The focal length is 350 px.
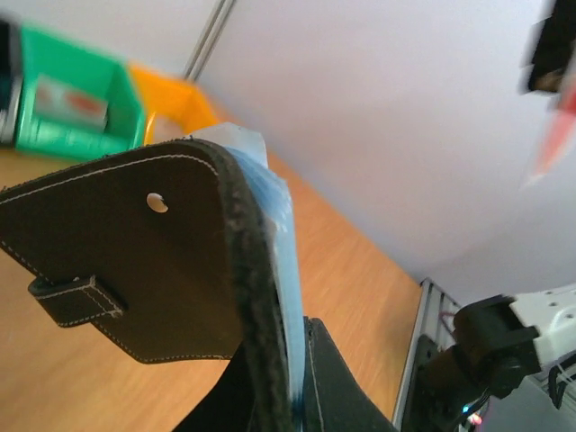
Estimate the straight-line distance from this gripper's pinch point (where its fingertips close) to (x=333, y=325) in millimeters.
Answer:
383

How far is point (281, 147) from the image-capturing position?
797 millimetres

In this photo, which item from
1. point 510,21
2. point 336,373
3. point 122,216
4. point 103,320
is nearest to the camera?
point 336,373

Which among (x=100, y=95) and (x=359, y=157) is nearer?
(x=100, y=95)

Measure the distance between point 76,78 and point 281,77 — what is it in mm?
418

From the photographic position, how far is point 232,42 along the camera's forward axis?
80.6 cm

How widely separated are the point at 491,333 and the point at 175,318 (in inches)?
15.10

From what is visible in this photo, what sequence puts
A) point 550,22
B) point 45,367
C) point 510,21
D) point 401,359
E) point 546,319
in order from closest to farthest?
point 550,22 < point 45,367 < point 546,319 < point 401,359 < point 510,21

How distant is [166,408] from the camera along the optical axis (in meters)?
0.27

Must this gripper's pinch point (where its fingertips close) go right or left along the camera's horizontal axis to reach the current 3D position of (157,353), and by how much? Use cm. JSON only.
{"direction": "left", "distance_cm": 5.4}

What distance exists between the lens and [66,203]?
0.10 meters

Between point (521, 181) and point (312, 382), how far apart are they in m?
0.70

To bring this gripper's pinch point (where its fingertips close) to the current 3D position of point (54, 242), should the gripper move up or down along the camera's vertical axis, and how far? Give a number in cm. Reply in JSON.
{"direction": "up", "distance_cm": 2.5}

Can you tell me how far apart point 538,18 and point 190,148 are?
695 mm

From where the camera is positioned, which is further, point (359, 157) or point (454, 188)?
point (359, 157)

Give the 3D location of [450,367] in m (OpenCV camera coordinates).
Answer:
(0.202, 0.188, 0.427)

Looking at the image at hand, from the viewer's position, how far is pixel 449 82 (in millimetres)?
629

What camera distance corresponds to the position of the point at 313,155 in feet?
2.52

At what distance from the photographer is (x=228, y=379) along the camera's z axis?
0.06 meters

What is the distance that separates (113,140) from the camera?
407 mm

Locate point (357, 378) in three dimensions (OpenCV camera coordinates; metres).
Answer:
(0.085, 0.193, 0.409)

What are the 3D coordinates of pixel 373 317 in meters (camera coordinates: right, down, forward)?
(0.132, 0.155, 0.523)

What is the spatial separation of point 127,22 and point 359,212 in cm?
58.0

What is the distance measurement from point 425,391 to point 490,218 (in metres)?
0.37

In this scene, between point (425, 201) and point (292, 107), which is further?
point (292, 107)

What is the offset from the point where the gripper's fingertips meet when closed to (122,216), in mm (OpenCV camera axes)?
(-47, -33, 5)

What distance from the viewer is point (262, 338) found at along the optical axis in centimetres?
6.1
